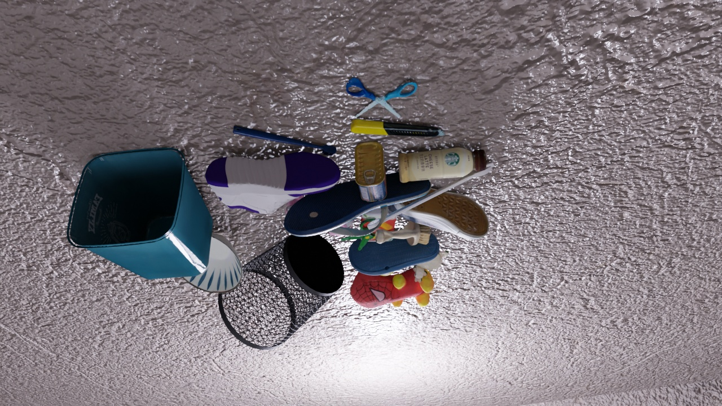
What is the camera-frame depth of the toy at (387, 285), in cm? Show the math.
Edges: (350, 289), (433, 286)
True span across the view ~ 21.7 cm
Span in pixels = sqrt((433 - 350)**2 + (289 - 286)**2) = 83 px
Focal length ~ 520 px
Distance from the camera = focal length * true span / span in pixels = 520 * 21.7 / 83 = 136.0 cm
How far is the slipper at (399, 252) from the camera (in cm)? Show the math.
Edges: (349, 259), (439, 251)
True span across the view ~ 21.3 cm
Span in pixels = sqrt((439 - 349)**2 + (259 - 251)**2) = 90 px
Distance from the camera = focal length * true span / span in pixels = 520 * 21.3 / 90 = 123.1 cm
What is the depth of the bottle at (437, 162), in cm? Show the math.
Edges: (399, 168), (485, 159)
True span across the view ~ 16.4 cm
Span in pixels = sqrt((485 - 399)**2 + (168 - 159)**2) = 86 px
Distance from the camera = focal length * true span / span in pixels = 520 * 16.4 / 86 = 99.2 cm
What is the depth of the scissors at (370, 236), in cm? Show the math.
Edges: (340, 240), (394, 219)
True span across the view ~ 12.9 cm
Span in pixels = sqrt((394 - 340)**2 + (240 - 219)**2) = 58 px
Distance from the camera = focal length * true span / span in pixels = 520 * 12.9 / 58 = 115.7 cm
